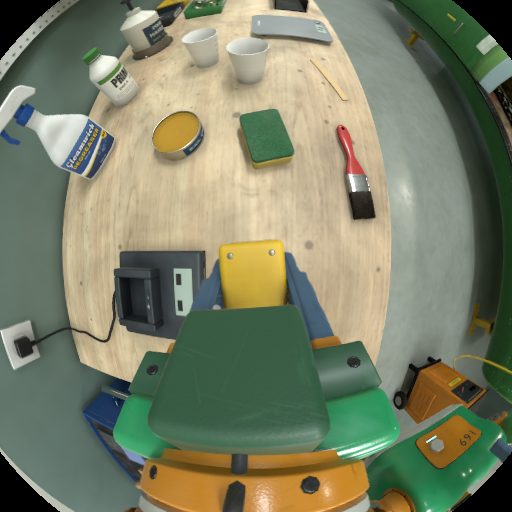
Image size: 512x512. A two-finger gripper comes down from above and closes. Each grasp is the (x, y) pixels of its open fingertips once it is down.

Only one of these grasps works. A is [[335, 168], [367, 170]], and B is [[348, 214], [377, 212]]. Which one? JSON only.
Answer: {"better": "A", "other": "off_balance"}

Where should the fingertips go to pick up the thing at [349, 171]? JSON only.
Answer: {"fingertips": [[337, 169], [365, 169]]}

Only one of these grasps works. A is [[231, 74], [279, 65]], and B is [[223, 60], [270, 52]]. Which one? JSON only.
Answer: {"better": "B", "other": "slips"}

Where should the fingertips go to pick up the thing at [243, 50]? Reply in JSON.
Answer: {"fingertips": [[223, 59], [272, 57]]}

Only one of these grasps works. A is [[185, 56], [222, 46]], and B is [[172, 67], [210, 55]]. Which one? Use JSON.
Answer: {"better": "A", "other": "misses"}

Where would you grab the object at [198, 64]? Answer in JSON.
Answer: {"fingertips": [[182, 56], [224, 44]]}

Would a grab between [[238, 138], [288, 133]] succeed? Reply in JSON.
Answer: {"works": true}

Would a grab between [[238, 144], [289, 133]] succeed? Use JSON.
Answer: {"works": true}

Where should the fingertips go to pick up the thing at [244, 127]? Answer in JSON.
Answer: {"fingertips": [[239, 146], [290, 136]]}

